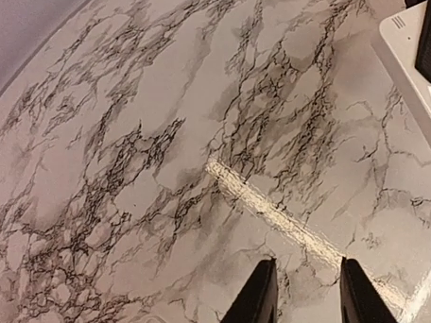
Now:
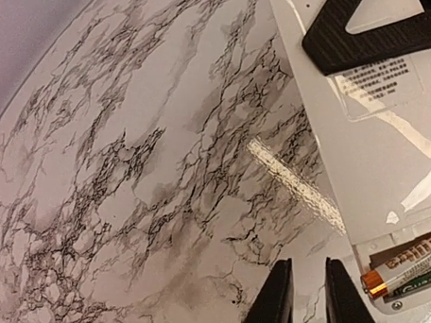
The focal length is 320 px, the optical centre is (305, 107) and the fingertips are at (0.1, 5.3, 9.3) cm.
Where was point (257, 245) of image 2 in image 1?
[287, 215]
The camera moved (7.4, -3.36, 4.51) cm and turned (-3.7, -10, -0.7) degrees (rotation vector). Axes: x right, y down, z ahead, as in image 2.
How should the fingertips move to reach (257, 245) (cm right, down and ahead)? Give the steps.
Match in image 1: (287, 215)
Lens distortion: noticeable, but triangulation still works here
Corrected for the turn = (287, 215) rotated by (3.7, 10, 0.7) degrees = (342, 193)
Disparity in x = 342 − 257 = 85 px
Pixels from centre = 342 − 305 = 37 px
Depth = (focal length × move right − pixels from centre × move ahead) ÷ disparity = (320 × 7.4 − 37 × 4.51) ÷ 85 = (2368 − 166.87) ÷ 85 = 2201.13 ÷ 85 = 25.9 cm
Right of the camera ≈ -4.2 cm
Down from the camera ≈ 12.0 cm
From the fingertips = (right, down, depth) − fingertips = (-4.2, 12.0, 25.9) − (0.1, 5.3, 9.3) = (-4.3, 6.7, 16.6) cm
Is that point where the fingertips would close? no
